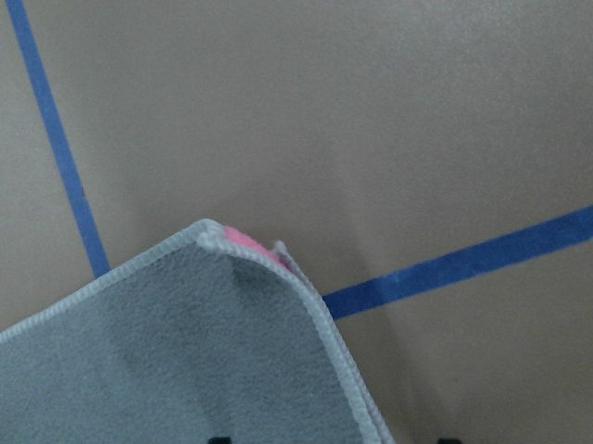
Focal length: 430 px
camera to the point at 217,59 distance pls
Answer in mm. Number only.
Answer:
176
How far does the point at 315,125 lie from the point of view of this shot, in mm? Number only.
Answer:
163
depth from camera for the point at 90,85
Answer in mm. Number only.
Answer:
199
Estimate the distance between the camera and the point at 191,282. Answer in mm. Number only.
Answer:
174
the point at 459,216 further than 260 millimetres from cam
True or false?
Answer:
false
Is the point at 227,252 out past 220 millimetres from the camera? True or false?
Answer:
false
I want to know how far the point at 330,154 is from the camera. Answer in mm. Number only.
Answer:
161
